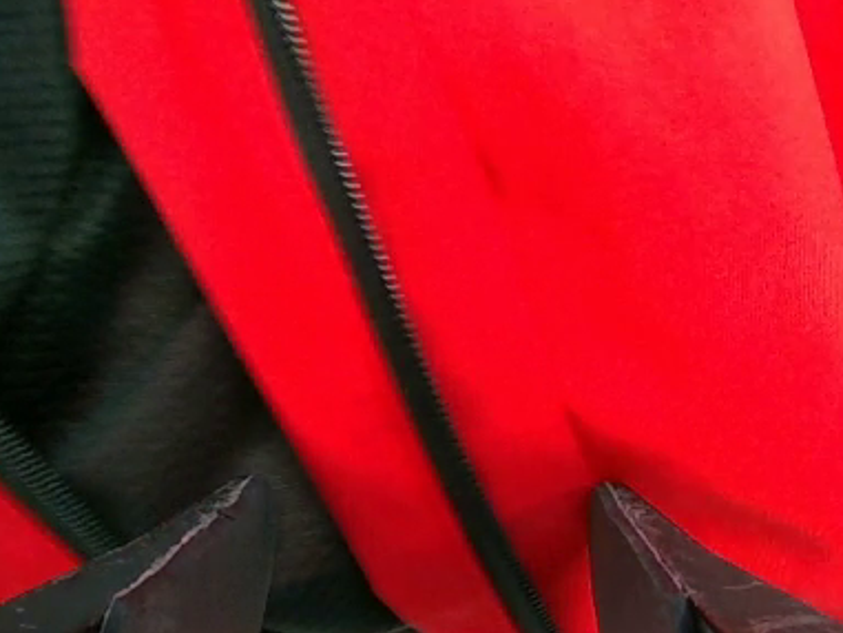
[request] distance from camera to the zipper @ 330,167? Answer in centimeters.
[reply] 12.2 centimeters
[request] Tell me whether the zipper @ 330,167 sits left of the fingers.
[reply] Yes
